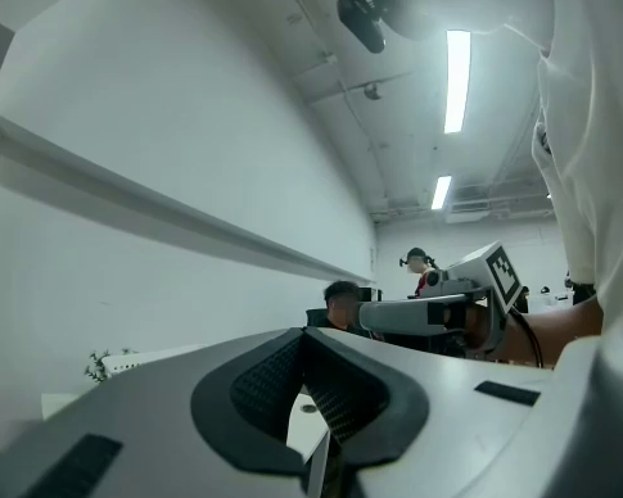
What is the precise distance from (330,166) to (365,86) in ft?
3.429

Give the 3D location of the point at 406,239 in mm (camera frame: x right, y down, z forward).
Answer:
(2343, -209, 4536)

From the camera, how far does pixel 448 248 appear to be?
160.59 inches

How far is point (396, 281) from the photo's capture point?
4.354 meters

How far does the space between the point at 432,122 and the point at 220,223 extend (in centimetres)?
297.3

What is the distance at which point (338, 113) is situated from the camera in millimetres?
2076

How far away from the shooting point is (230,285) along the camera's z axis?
108.9 cm

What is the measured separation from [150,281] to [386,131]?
10.011 ft

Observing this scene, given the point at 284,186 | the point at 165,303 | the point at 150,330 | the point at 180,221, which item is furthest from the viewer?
the point at 284,186

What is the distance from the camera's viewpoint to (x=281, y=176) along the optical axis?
135.5cm

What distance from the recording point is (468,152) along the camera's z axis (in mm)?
2539

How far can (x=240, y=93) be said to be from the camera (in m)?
0.976

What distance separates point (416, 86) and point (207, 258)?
9.019 feet

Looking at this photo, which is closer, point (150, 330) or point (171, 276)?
point (150, 330)

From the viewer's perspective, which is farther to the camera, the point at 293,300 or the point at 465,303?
the point at 293,300

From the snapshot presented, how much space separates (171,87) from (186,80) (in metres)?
0.120

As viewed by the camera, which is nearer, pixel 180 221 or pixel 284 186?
pixel 180 221

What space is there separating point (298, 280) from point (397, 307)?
1652 millimetres

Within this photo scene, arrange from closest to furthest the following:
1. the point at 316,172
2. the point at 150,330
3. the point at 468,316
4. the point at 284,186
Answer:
the point at 468,316
the point at 150,330
the point at 284,186
the point at 316,172

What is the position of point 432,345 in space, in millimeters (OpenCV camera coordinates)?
(126, 104, 178)

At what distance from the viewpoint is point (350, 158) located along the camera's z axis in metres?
2.868

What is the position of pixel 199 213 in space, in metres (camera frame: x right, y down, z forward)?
(-0.511, -0.155, 0.800)

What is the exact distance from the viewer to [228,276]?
107.7 centimetres
